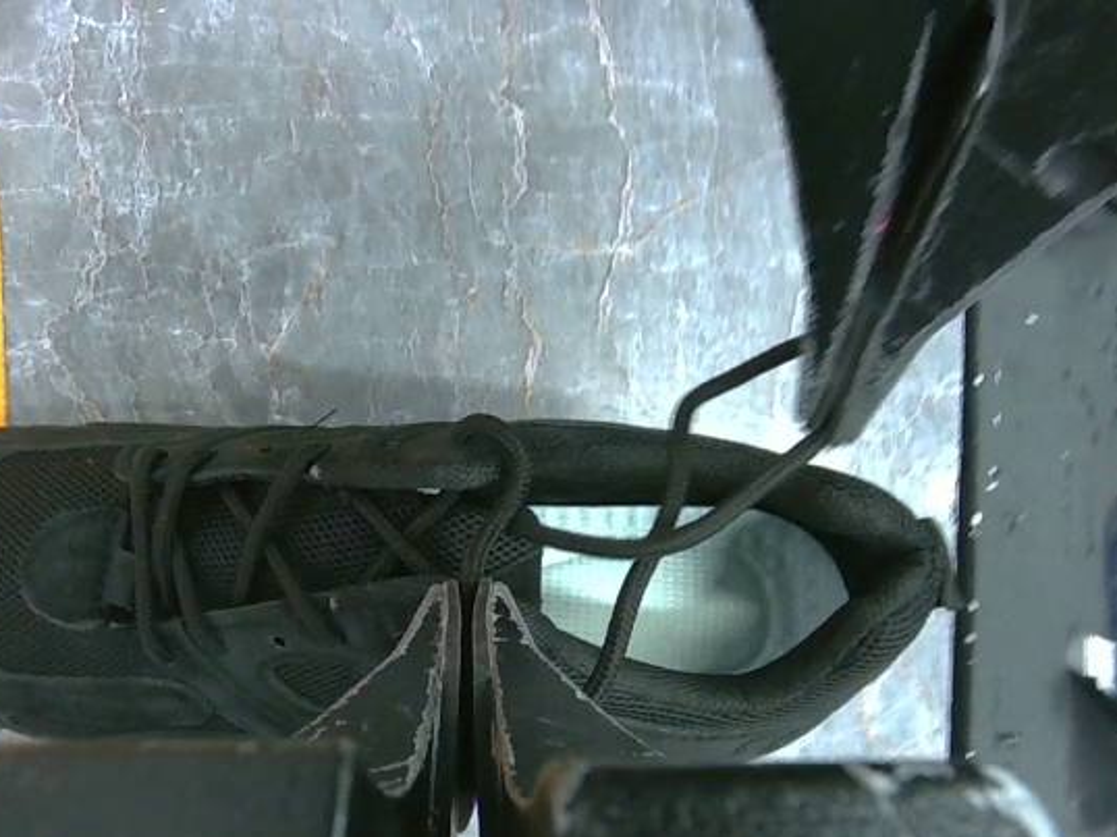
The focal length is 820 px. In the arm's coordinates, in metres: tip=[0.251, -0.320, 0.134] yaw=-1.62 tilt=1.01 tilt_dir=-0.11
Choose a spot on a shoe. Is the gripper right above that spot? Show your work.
Shoe: at (67, 580)
Where the gripper would land: (443, 606)
Error right in the image ≈ -0.092 m
Error up in the image ≈ 0.006 m
Image right, in the arm's axes = (cos(yaw), sin(yaw)) = (cos(-1.62), sin(-1.62)) = (-0.049, -0.999)
Image up, in the arm's axes = (-sin(yaw), cos(yaw)) = (0.999, -0.049)
Move = error right × image right + error up × image up = -0.092 × (-0.049, -0.999) + 0.006 × (0.999, -0.049) = (0.011, 0.092) m
Goal = tip + move = (0.251, -0.320) + (0.011, 0.092) = (0.262, -0.228) m
Length of the move = √(0.011² + 0.092²) = 0.093 m
Lined up (within 0.02 m)? 0.093 ≥ 0.02, so no
